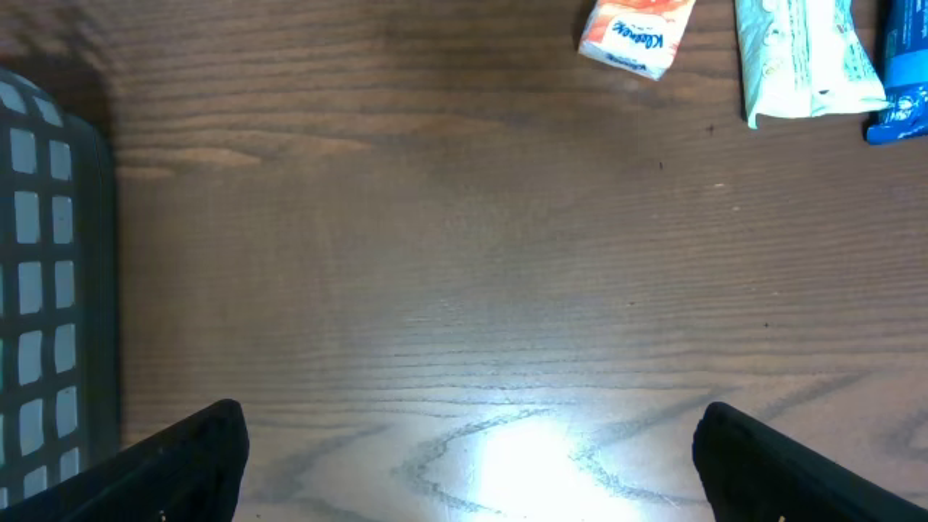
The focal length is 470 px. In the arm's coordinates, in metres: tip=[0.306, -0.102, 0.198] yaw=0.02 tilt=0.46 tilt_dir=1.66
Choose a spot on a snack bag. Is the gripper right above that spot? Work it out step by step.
Snack bag: pixel (632, 34)
Going straight down, the gripper lands at: (478, 315)
Offset right in the picture ≈ 0.087 m
Offset up in the picture ≈ 0.165 m
Picture right, in the arm's axes = (cos(yaw), sin(yaw)) = (cos(0.02), sin(0.02)) = (1.000, 0.020)
Picture up, in the arm's axes = (-sin(yaw), cos(yaw)) = (-0.020, 1.000)
Move = offset right * picture right + offset up * picture up = 0.087 * (1.000, 0.020) + 0.165 * (-0.020, 1.000) = (0.084, 0.167) m
New position = tip + move = (0.306, -0.102) + (0.084, 0.167) = (0.390, 0.065) m
Length of the move = sqrt(0.084^2 + 0.167^2) = 0.187 m
Lined up (within 0.02 m)? 0.187 >= 0.02, so no
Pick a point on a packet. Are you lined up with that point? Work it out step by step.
Packet: pixel (806, 67)
Going straight down, the gripper lands at: (478, 315)
Offset right in the picture ≈ 0.190 m
Offset up in the picture ≈ 0.149 m
Picture right, in the arm's axes = (cos(yaw), sin(yaw)) = (cos(0.02), sin(0.02)) = (1.000, 0.020)
Picture up, in the arm's axes = (-sin(yaw), cos(yaw)) = (-0.020, 1.000)
Move = offset right * picture right + offset up * picture up = 0.190 * (1.000, 0.020) + 0.149 * (-0.020, 1.000) = (0.187, 0.153) m
New position = tip + move = (0.306, -0.102) + (0.187, 0.153) = (0.493, 0.051) m
Length of the move = sqrt(0.187^2 + 0.153^2) = 0.242 m
Lined up (within 0.02 m)? 0.242 >= 0.02, so no
